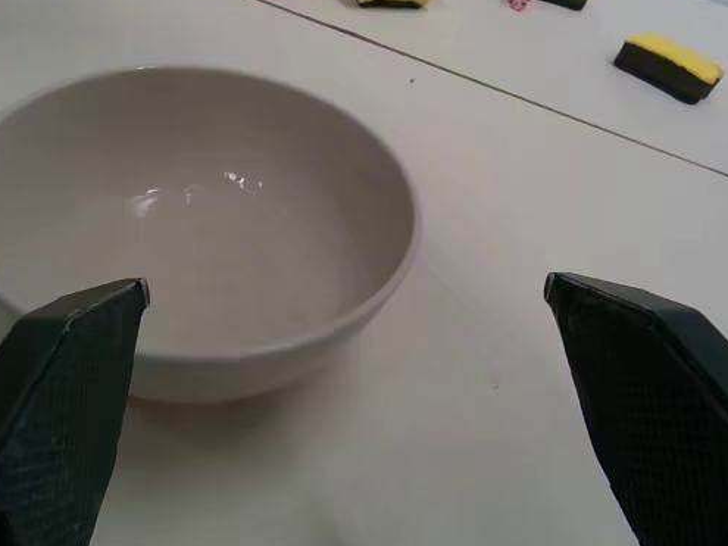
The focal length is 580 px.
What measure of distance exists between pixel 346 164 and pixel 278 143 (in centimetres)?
3.0

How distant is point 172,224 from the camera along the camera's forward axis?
21.3 cm

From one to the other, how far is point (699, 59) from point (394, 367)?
0.377 m

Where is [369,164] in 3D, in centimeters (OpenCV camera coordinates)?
(0.2, -3.9, 20.6)

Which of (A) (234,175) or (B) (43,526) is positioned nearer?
(B) (43,526)

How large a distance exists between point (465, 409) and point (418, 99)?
0.206m

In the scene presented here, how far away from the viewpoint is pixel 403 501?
0.166 meters

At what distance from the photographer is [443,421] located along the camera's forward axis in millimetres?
185

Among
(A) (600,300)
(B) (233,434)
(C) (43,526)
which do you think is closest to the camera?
(C) (43,526)

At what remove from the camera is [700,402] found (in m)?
0.067

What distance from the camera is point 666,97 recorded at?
410mm

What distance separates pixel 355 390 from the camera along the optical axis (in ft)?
0.615

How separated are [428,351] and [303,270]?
0.175 feet

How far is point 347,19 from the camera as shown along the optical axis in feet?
1.289

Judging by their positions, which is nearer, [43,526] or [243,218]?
[43,526]

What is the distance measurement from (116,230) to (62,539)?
0.154 m

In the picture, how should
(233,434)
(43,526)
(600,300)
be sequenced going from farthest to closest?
(233,434) > (600,300) > (43,526)

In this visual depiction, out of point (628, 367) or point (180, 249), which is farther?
point (180, 249)

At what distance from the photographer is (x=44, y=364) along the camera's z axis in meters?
0.063

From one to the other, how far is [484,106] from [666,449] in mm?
301

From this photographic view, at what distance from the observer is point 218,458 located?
16.5 cm

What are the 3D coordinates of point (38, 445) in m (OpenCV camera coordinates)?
(-0.035, 0.019, 0.061)

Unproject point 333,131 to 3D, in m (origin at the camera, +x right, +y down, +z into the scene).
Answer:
(-0.011, -0.052, 0.214)
